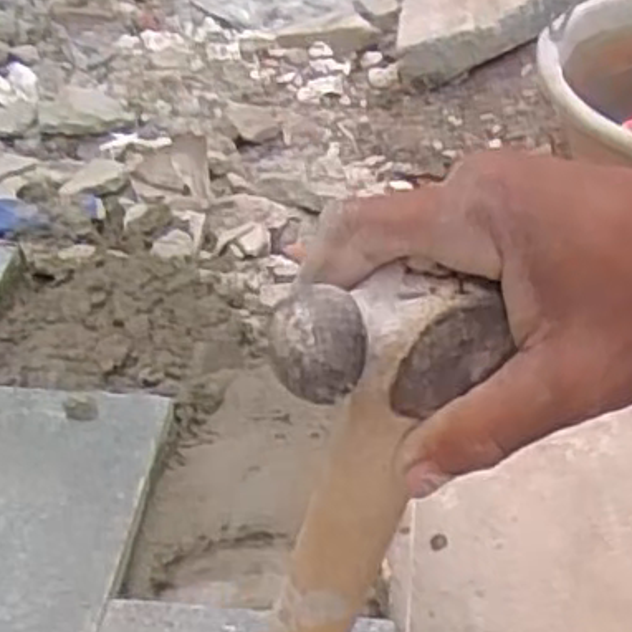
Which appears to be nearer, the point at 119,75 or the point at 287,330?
the point at 287,330

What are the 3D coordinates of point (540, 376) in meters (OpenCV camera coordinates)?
(0.061, 0.016, 0.283)

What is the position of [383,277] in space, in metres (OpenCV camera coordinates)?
(0.018, -0.011, 0.285)

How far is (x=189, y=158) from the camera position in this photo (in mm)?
1004

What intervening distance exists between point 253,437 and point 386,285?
39.2 cm

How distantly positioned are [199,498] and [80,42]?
0.833 meters

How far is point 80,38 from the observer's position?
1.303 metres

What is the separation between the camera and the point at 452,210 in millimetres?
276

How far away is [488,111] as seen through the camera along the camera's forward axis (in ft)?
3.662

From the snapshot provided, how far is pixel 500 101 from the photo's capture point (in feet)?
3.700

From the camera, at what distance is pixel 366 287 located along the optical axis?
28.3cm

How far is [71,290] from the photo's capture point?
787 millimetres

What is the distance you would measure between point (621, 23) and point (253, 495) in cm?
56.5

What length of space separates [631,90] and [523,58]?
0.248 meters

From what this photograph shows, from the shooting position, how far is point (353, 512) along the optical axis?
12.55 inches

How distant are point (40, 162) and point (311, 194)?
291 millimetres

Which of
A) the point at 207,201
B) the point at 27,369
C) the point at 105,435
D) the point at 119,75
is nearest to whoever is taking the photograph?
the point at 105,435

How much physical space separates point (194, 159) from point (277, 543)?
0.513 m

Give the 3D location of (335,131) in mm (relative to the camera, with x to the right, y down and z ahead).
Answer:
(21, -204, 1144)

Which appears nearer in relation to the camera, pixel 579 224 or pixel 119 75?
pixel 579 224

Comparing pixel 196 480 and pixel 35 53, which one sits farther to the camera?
pixel 35 53

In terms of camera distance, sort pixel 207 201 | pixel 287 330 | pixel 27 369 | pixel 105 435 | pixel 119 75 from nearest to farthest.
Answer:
pixel 287 330 → pixel 105 435 → pixel 27 369 → pixel 207 201 → pixel 119 75

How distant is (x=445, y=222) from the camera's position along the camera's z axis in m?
0.276
